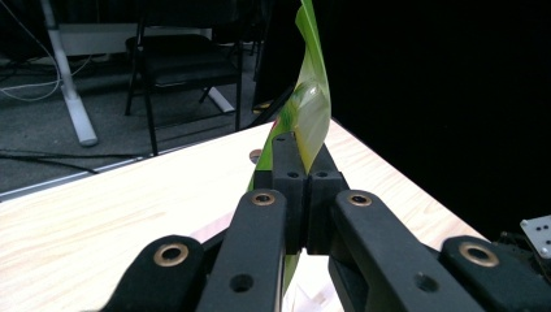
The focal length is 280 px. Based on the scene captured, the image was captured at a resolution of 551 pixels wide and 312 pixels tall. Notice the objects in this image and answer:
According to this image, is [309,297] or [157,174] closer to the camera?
[309,297]

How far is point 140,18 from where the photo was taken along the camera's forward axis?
93.8 centimetres

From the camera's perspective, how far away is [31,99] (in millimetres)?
1459

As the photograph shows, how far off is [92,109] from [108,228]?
1.40 meters

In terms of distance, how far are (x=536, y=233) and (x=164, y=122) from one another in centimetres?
152.5

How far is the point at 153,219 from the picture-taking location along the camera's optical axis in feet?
1.31

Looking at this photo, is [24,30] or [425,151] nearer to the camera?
[425,151]

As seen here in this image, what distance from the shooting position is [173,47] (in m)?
1.25

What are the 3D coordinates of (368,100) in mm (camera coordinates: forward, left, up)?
(1037, -342, 204)

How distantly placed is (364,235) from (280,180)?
1.19 inches

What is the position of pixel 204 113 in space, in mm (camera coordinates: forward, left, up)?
(1659, 417, 250)

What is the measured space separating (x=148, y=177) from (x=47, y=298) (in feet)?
0.64

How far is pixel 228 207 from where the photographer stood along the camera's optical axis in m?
0.44

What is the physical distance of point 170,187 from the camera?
0.45 m

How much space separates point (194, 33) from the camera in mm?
1546

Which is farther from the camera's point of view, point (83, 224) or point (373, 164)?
point (373, 164)

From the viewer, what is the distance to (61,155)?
1.22 metres
